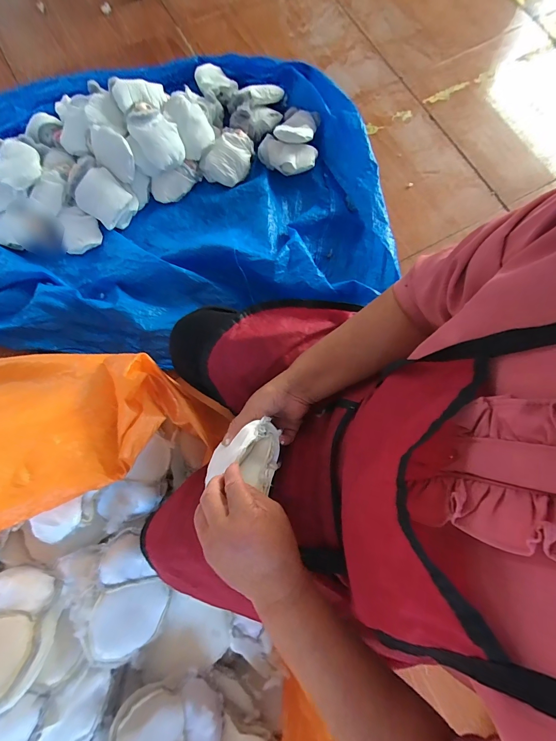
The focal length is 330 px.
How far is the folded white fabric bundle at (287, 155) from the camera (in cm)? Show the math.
Opposite edges: (257, 149), (315, 164)
Physical size ≈ 18.7 cm
Size in pixels = √((315 − 257)² + (164 − 149)²) = 60 px
Depth = focal length × physical size / size in pixels = 330 × 18.7 / 60 = 102.8 cm
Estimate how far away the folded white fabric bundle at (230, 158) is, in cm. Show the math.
Opposite edges: (245, 133), (209, 182)
Physical size ≈ 18.9 cm
Size in pixels = √((245 − 209)² + (182 − 133)²) = 61 px
Depth = focal length × physical size / size in pixels = 330 × 18.9 / 61 = 102.2 cm
